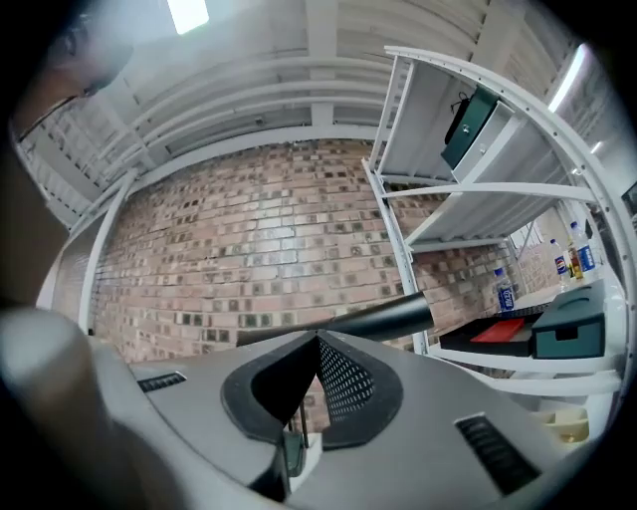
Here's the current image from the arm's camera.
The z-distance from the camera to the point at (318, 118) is 1049 millimeters.
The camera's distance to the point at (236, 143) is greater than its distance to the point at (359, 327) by 858 millimeters.
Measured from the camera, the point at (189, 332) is 525 millimeters away.
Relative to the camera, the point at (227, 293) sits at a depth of 598 millimeters.
